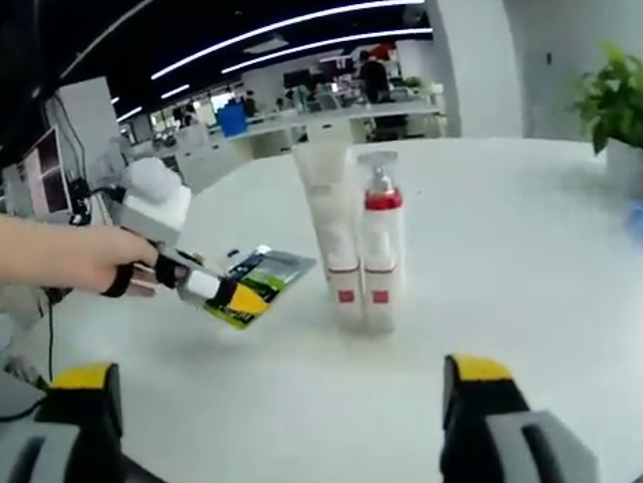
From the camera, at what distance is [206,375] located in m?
0.262

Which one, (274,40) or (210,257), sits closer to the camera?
(210,257)

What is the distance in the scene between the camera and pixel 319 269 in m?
0.406

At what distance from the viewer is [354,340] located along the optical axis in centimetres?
28.4

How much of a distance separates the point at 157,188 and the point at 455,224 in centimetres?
43.6

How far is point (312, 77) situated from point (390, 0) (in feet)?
6.672

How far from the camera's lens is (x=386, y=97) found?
336.7 centimetres

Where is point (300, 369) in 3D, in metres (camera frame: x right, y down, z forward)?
(-0.018, 0.125, 0.261)

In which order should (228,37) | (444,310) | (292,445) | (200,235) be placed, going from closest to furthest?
(292,445) → (444,310) → (200,235) → (228,37)

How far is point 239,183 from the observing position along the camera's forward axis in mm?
926

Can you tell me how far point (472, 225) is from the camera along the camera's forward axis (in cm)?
43.2

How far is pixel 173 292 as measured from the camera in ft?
1.352

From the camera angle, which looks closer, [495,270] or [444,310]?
[444,310]

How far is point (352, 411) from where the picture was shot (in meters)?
0.212

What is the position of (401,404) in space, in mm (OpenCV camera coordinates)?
(72, 137, 208)

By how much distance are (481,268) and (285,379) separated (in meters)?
0.280

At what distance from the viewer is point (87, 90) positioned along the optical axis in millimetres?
2956

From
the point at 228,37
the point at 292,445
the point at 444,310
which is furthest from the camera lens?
the point at 228,37

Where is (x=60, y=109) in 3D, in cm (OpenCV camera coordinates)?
(-388.0, -204.1, 261.2)

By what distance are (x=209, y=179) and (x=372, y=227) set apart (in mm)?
2942

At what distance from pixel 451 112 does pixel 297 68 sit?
3.773m

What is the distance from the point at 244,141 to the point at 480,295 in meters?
2.934

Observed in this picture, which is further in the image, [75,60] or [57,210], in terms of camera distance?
[75,60]
